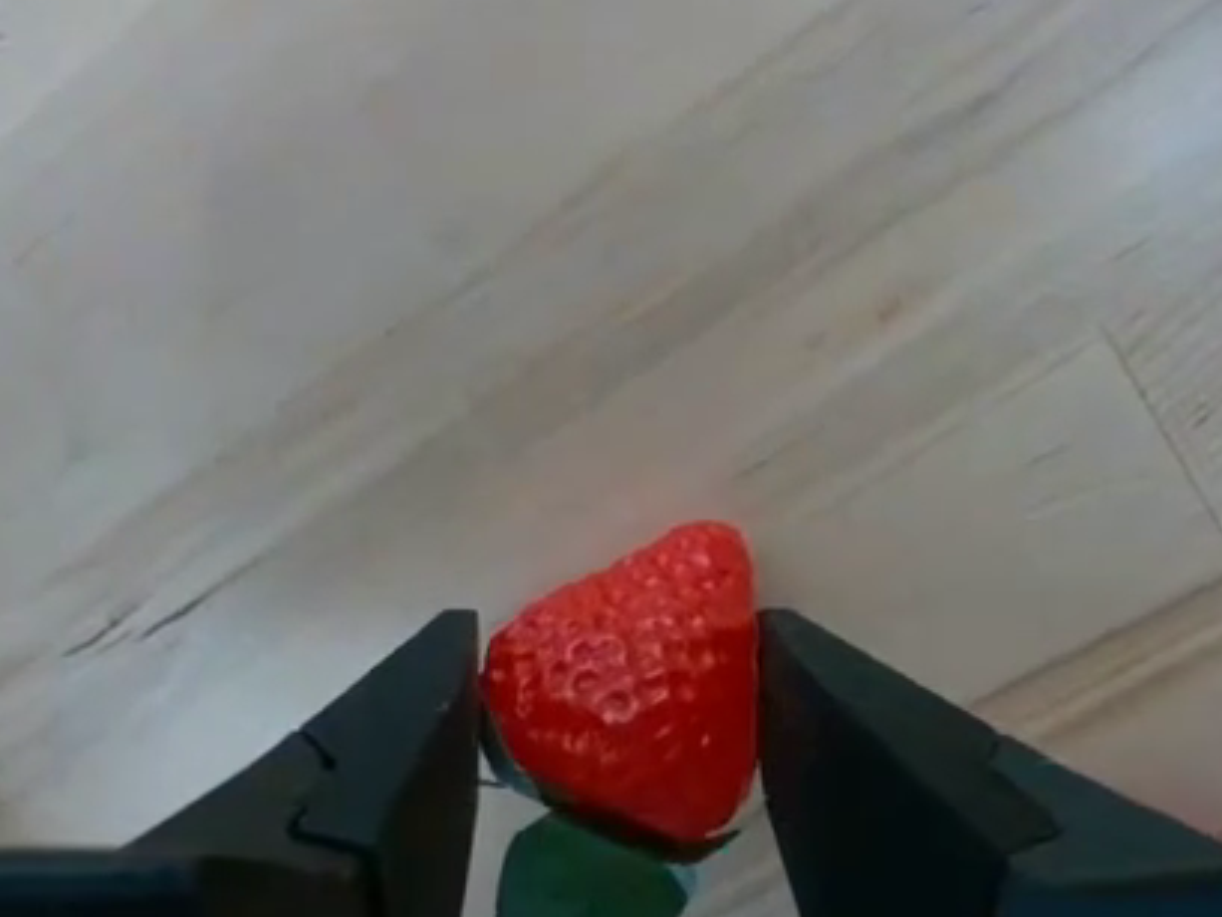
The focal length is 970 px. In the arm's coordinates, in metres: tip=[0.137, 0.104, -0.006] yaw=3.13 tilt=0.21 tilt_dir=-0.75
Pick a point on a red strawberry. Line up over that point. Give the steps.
Red strawberry: at (622, 688)
Spot straight below the gripper: (634, 661)
Gap right in the image ≈ 0.000 m
Gap up in the image ≈ 0.002 m
Image right, in the arm's axes = (cos(yaw), sin(yaw)) = (cos(3.13), sin(3.13)) = (-1.000, 0.012)
Image up, in the arm's axes = (-sin(yaw), cos(yaw)) = (-0.012, -1.000)
Move = gap right * image right + gap up * image up = 0.000 * (-1.000, 0.012) + 0.002 * (-0.012, -1.000) = (0.000, -0.002) m
New position = tip + move = (0.137, 0.104) + (0.000, -0.002) = (0.137, 0.102) m
Length of the move = sqrt(0.000^2 + (-0.002)^2) = 0.002 m
Lined up before moving (within 0.02 m)? 0.002 < 0.02, so yes
